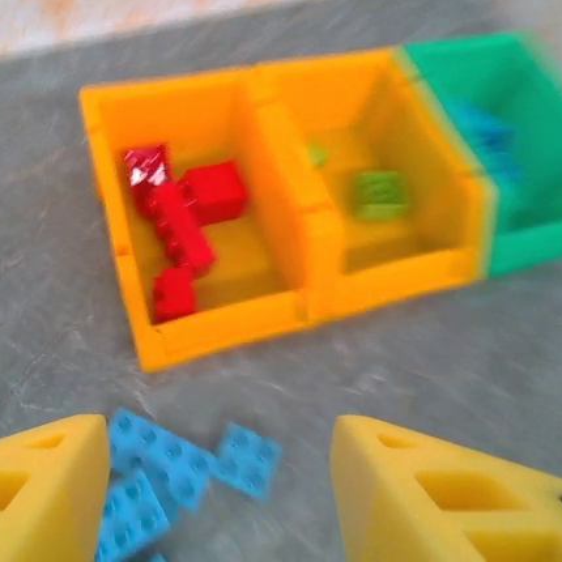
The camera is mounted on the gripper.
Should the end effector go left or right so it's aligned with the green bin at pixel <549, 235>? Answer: Right for the green bin at pixel <549, 235>.
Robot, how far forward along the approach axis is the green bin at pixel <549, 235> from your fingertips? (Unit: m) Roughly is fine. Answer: 0.27 meters or so.
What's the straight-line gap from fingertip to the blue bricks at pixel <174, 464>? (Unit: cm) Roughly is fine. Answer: Around 21 centimeters to the blue bricks at pixel <174, 464>.
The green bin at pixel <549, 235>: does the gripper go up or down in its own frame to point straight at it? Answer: To aim directly at the green bin at pixel <549, 235>, the end effector must shift, in its own frame, down.
